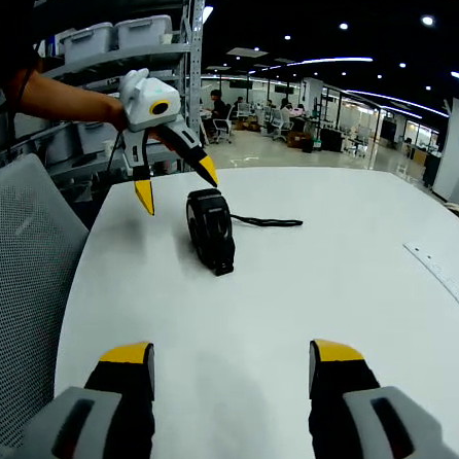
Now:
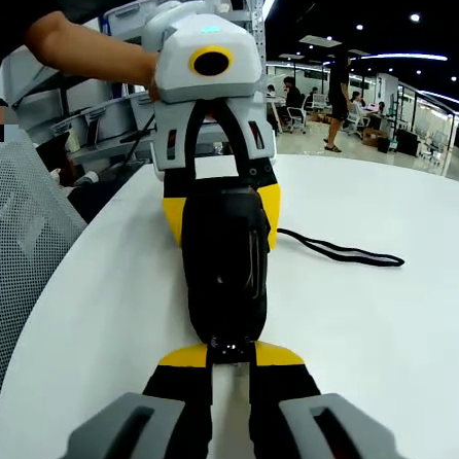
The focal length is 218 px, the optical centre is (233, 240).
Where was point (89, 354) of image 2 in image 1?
[136, 293]
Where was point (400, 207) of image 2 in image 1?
[304, 194]
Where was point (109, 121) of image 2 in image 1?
[57, 147]
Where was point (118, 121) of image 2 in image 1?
[65, 146]
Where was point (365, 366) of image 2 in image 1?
[286, 267]
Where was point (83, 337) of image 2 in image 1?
[128, 286]
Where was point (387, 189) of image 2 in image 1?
[296, 185]
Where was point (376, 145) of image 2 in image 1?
[300, 146]
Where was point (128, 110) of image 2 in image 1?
[73, 135]
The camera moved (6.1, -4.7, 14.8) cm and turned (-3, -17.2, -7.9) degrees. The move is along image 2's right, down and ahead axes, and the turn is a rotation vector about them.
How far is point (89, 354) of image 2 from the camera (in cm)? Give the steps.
Same point in image 1: (136, 293)
Lens distortion: too large to triangulate
Estimated depth ≈ 12.1 cm
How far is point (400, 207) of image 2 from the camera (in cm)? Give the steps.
Same point in image 1: (304, 194)
Lens distortion: too large to triangulate
Estimated depth ≈ 26.0 cm
